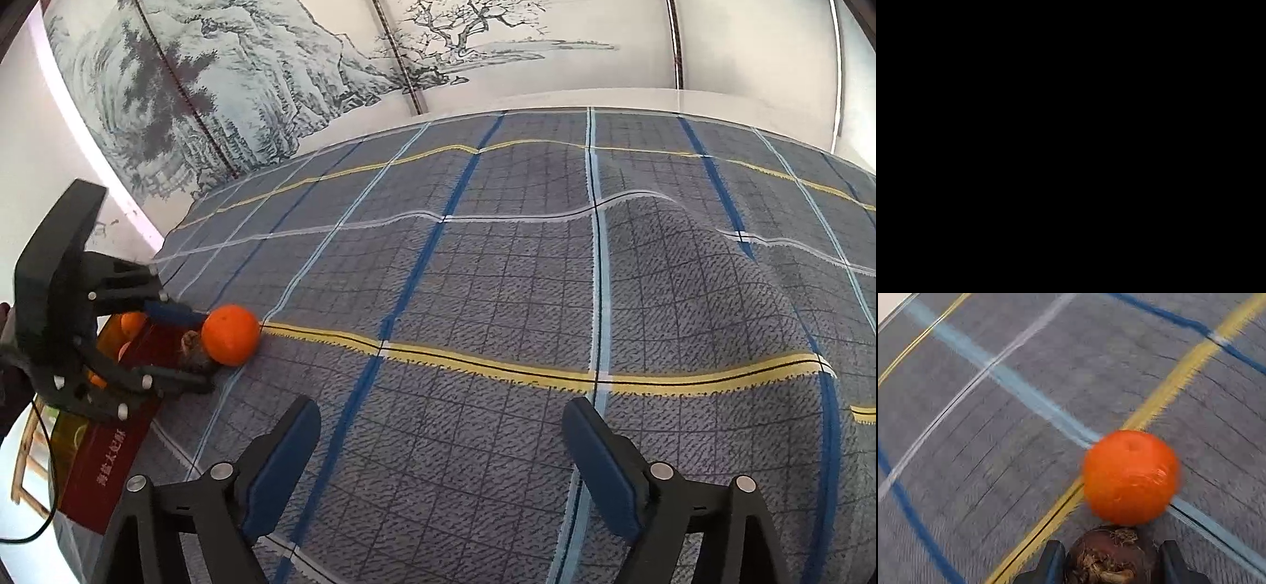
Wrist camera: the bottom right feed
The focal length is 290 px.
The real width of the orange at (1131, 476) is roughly 3.9 centimeters.
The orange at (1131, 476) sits 10.6 centimeters from the camera.
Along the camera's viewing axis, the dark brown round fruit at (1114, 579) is 10.0 centimeters out.
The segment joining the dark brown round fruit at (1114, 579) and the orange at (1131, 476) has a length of 3.8 centimeters.
